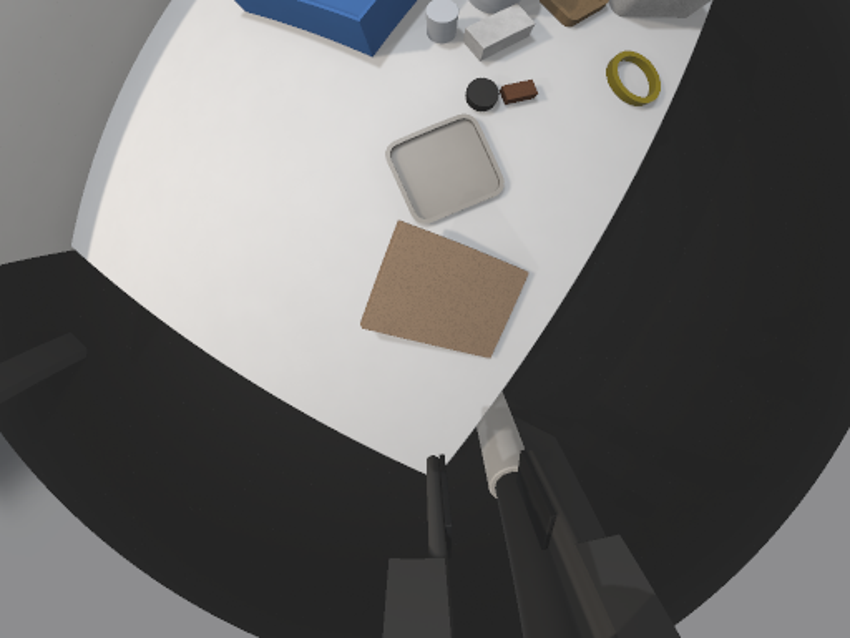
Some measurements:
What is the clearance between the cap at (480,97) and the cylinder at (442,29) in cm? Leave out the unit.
8.4
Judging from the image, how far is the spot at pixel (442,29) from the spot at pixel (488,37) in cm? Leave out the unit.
6.7
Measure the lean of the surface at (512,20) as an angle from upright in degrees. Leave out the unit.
90
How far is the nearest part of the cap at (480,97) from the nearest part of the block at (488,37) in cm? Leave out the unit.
3.9
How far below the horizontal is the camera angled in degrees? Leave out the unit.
75
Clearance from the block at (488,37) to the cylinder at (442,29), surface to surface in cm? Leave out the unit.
1.5
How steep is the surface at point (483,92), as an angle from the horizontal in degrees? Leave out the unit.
0
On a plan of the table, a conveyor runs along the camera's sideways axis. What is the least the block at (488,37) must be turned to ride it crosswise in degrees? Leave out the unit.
51
